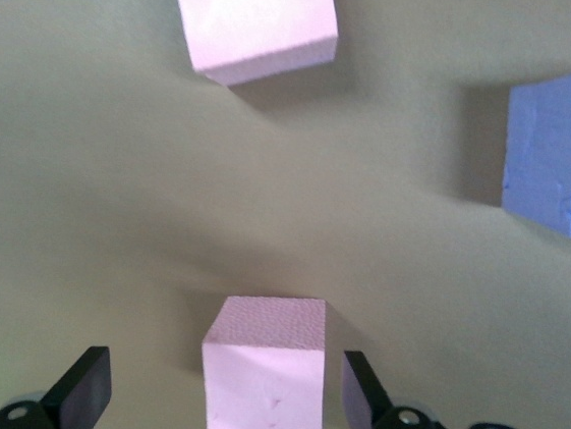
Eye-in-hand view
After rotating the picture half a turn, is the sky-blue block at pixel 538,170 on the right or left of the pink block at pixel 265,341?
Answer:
Left
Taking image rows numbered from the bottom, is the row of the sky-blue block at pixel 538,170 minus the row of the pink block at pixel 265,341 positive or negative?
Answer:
Positive
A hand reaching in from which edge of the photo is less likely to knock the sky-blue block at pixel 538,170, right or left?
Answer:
Left
